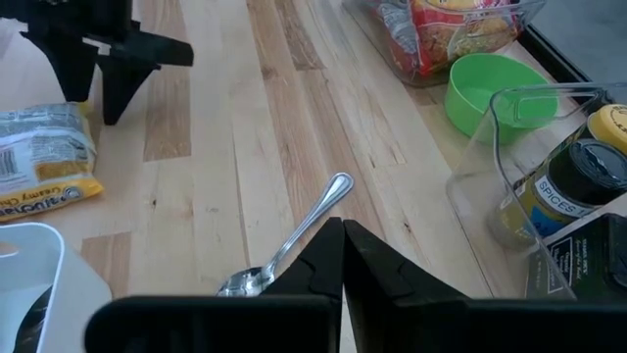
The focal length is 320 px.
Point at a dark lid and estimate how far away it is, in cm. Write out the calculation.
Location: (589, 166)
Opposite edges: (587, 139), (587, 203)
Size in pixels = 203 - 139 = 64 px
Actual size ≈ 4.5 cm
Depth = focal length × actual size / size in pixels = 320 × 4.5 / 64 = 22.5 cm
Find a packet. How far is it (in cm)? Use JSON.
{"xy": [49, 180], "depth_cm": 26.4}
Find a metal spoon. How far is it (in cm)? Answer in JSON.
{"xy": [247, 283], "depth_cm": 23.7}
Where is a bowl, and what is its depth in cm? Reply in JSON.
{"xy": [484, 73], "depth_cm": 39.9}
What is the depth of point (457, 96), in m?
0.348
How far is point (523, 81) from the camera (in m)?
0.382
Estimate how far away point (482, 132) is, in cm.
26.0
